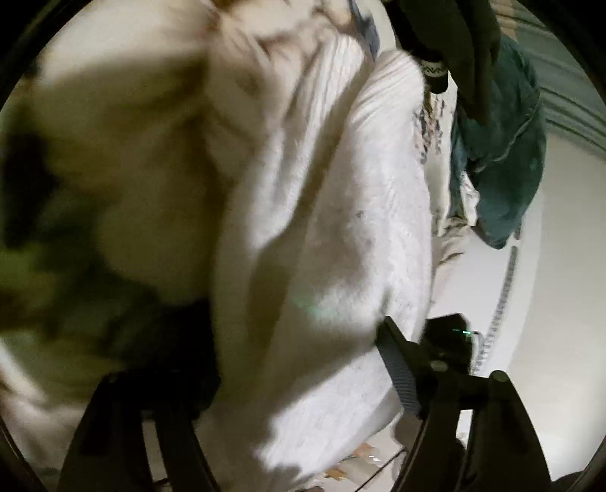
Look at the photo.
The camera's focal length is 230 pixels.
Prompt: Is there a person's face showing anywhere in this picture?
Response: No, there is no face in view.

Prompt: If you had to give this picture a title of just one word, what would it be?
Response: Clothes

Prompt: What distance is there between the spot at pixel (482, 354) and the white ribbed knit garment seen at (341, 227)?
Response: About 94.0 centimeters.

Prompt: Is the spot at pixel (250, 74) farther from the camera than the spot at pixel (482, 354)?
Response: No.

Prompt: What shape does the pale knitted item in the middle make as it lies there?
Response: It makes a long, irregular shape with soft folds and a rounded top end.

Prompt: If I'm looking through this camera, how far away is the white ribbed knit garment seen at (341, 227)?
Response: Around 9.1 centimeters.

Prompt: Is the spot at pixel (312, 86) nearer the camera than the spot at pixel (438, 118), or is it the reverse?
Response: The spot at pixel (312, 86), I think.

